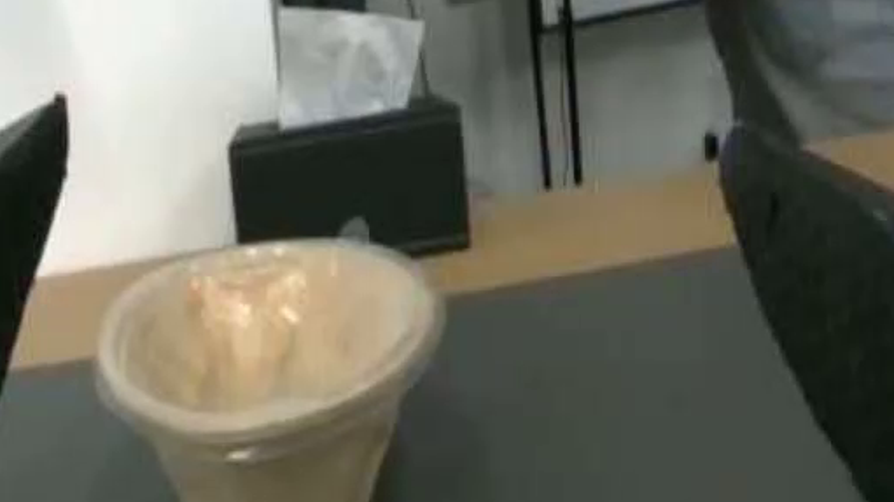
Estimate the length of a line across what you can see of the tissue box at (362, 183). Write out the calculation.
Real size ≈ 19.6 cm
Opposite edges: (235, 198), (464, 172)
Size in pixels = sqrt((464 - 235)^2 + (198 - 172)^2) = 230 px
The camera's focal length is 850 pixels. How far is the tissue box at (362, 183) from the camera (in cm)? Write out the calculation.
Depth = focal length * real size / size in pixels = 850 * 19.6 / 230 = 72.4 cm
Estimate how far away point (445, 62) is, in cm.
300.6
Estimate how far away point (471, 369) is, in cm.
49.9
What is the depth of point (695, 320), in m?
0.512
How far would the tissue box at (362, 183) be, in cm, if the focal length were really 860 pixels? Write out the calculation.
Depth = focal length * real size / size in pixels = 860 * 19.6 / 230 = 73.3 cm
